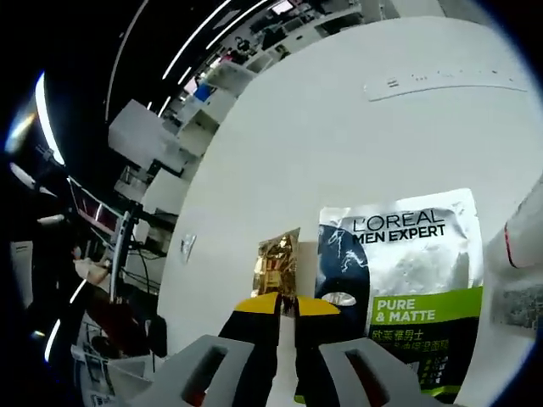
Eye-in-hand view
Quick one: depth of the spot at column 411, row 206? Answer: 0.10 m
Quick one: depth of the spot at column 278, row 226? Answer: 0.17 m
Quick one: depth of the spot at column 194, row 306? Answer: 0.21 m
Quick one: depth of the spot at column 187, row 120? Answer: 2.45 m
